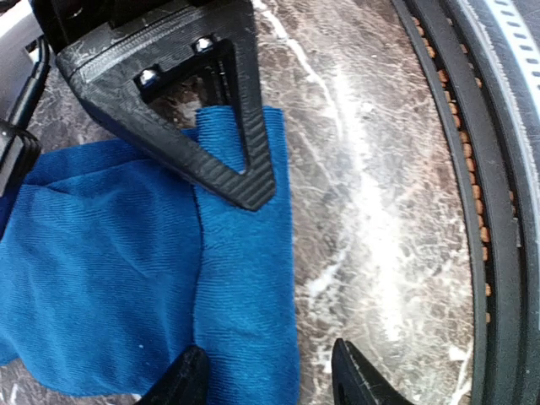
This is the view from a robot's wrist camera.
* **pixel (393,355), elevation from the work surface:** 0.0 centimeters
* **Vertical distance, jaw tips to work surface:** 3.9 centimeters
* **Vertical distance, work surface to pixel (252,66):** 4.7 centimeters
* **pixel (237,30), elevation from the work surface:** 5.7 centimeters
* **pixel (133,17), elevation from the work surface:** 7.7 centimeters
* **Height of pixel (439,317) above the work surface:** 0.0 centimeters
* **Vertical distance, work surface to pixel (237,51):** 5.3 centimeters
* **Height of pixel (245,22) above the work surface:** 5.7 centimeters
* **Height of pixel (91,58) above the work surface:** 7.9 centimeters
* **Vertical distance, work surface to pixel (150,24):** 7.3 centimeters
